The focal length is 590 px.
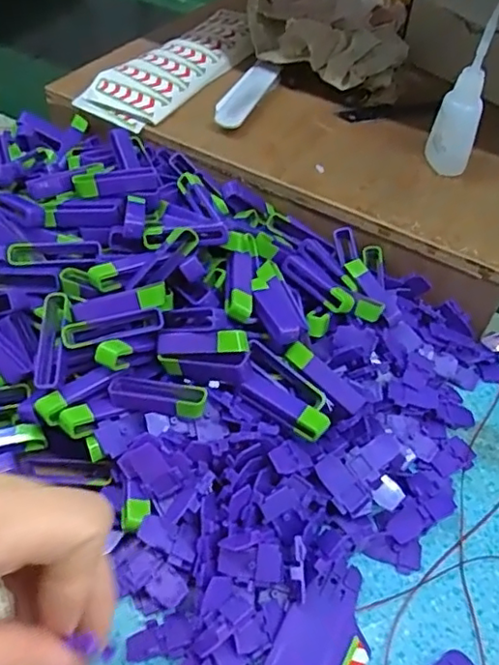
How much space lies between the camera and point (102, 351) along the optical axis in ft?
0.899

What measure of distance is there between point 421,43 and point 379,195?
0.190 m

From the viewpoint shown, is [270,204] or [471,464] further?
[270,204]

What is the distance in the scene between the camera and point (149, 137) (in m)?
0.405

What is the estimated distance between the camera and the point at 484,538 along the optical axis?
28.9 centimetres

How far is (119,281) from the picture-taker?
0.303m

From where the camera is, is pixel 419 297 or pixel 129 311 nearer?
pixel 129 311

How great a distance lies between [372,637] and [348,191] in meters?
0.247

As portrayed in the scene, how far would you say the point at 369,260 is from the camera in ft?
1.201

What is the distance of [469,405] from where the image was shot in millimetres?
336

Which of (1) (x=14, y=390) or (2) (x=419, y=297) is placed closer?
(1) (x=14, y=390)

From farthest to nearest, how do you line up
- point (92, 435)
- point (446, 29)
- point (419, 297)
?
point (446, 29), point (419, 297), point (92, 435)

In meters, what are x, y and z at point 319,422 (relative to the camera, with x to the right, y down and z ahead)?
(0.032, 0.041, 0.270)

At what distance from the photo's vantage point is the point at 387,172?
0.375 m

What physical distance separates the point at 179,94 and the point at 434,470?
308mm

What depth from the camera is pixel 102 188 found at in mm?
338

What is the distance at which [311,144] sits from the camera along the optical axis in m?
0.403

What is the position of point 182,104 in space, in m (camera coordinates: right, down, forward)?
(-0.048, -0.164, 0.421)

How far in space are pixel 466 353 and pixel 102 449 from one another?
8.44 inches

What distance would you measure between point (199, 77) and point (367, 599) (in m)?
0.368

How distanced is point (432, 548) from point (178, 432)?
134 mm

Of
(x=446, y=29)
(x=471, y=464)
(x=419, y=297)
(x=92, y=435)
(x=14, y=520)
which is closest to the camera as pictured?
(x=14, y=520)

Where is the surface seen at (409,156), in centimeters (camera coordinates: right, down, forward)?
(10.9, -12.1, 39.4)
